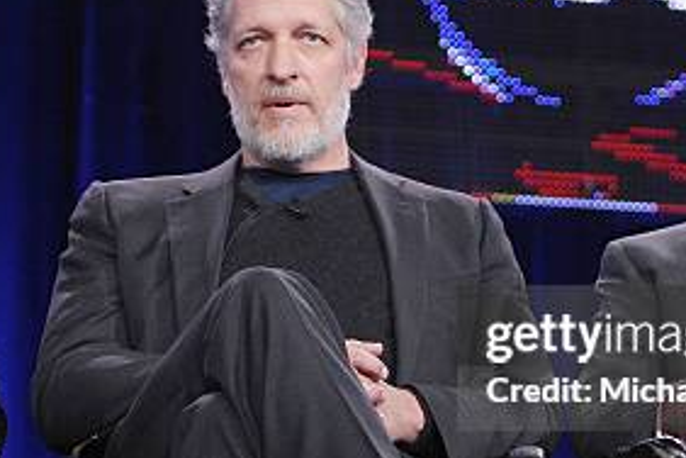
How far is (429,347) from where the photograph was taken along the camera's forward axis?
297 centimetres

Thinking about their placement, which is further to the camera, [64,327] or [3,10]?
[3,10]

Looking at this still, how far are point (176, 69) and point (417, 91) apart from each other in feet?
2.03

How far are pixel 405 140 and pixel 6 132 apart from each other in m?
0.99

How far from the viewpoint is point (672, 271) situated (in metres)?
3.24

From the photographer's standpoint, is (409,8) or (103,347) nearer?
(103,347)

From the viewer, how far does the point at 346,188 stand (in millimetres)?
3164

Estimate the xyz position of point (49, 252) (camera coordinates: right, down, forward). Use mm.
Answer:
(-728, 57, 5085)

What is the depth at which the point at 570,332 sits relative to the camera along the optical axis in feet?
10.8

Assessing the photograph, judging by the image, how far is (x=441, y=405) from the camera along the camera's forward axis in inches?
108

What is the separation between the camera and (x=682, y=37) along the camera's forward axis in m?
5.15

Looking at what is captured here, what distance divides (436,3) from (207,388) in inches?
105

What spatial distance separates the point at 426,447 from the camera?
108 inches

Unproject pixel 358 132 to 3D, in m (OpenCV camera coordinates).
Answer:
(0.04, -0.23, 4.98)

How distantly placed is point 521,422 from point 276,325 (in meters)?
0.50

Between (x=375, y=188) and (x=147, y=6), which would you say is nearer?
(x=375, y=188)

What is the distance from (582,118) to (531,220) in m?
0.46

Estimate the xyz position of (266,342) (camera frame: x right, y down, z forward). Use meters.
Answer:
(-0.09, 0.13, 2.43)

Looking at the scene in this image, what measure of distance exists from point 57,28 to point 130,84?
0.75ft

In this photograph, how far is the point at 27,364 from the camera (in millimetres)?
5011

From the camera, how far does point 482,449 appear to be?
274cm
